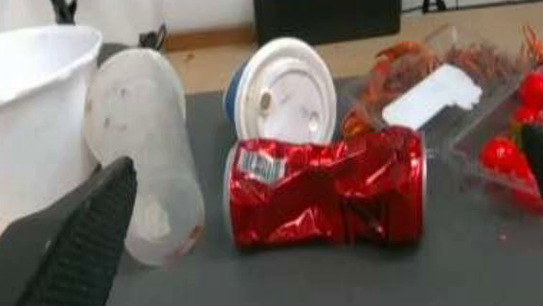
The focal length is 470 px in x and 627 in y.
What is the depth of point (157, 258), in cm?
32.8
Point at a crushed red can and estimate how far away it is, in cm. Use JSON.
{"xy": [350, 190], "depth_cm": 30.9}
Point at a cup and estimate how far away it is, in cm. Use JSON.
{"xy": [135, 102], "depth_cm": 36.6}
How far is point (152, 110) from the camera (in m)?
0.359
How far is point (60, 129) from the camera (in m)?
0.391
